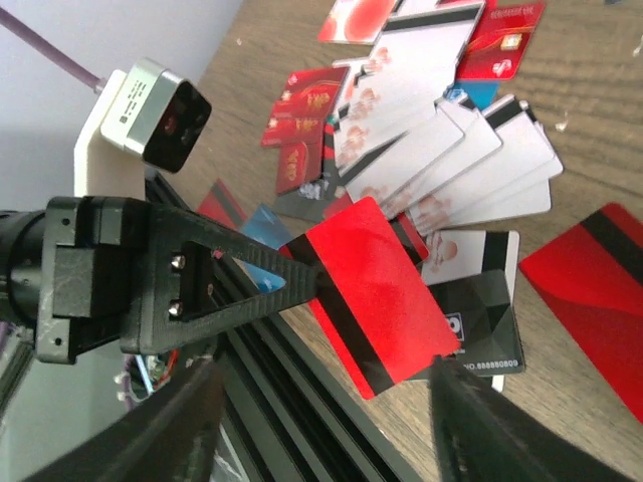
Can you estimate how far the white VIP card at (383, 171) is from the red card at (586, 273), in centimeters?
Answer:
14 cm
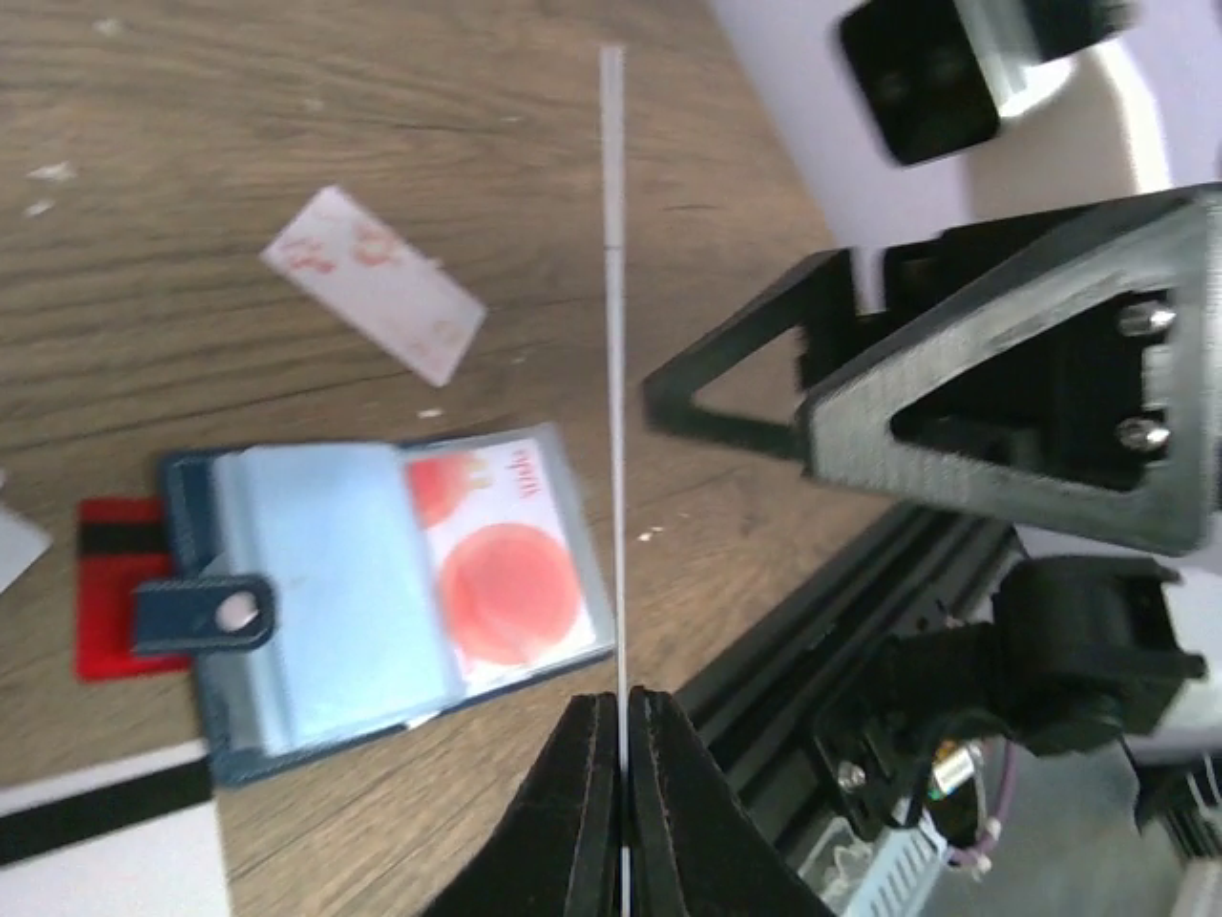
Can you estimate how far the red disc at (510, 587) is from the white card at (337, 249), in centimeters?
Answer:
16 cm
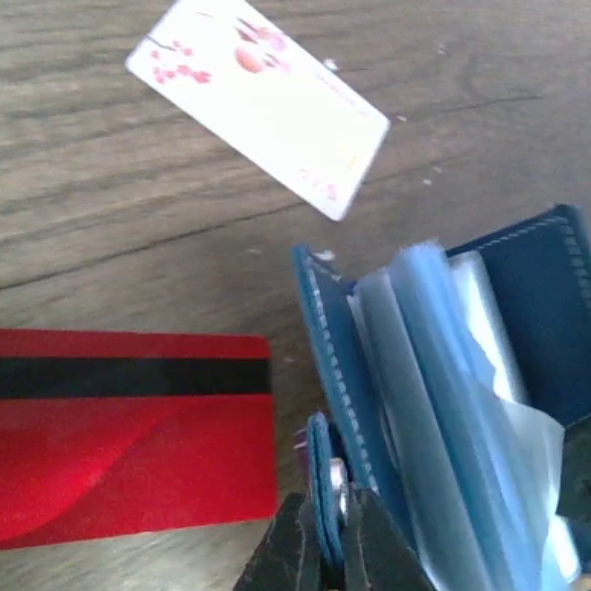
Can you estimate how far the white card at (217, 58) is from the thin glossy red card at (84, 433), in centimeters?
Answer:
13 cm
